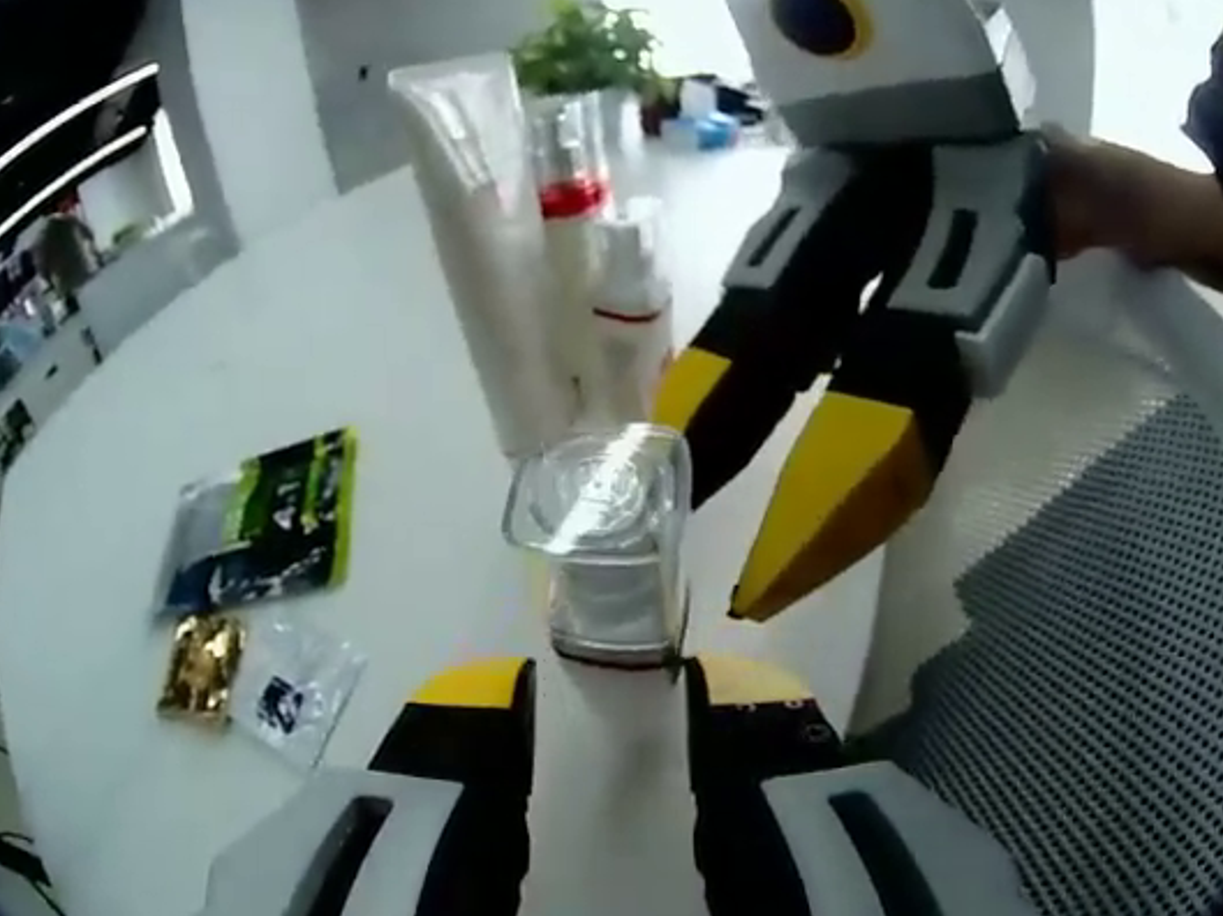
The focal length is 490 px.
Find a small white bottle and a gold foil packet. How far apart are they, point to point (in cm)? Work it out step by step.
Small white bottle: pixel (629, 297), depth ~ 17.8 cm
Gold foil packet: pixel (209, 641), depth ~ 18.1 cm
Offset in the image plane ~ 26.4 cm
Depth offset = 18.1 - 17.8 = 0.3 cm
Straight-line distance = sqrt(offset in the image plane**2 + depth offset**2) = sqrt(26.4**2 + 0.3**2) = 26.4 cm
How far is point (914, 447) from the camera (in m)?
0.075
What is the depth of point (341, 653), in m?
0.179
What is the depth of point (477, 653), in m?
0.178
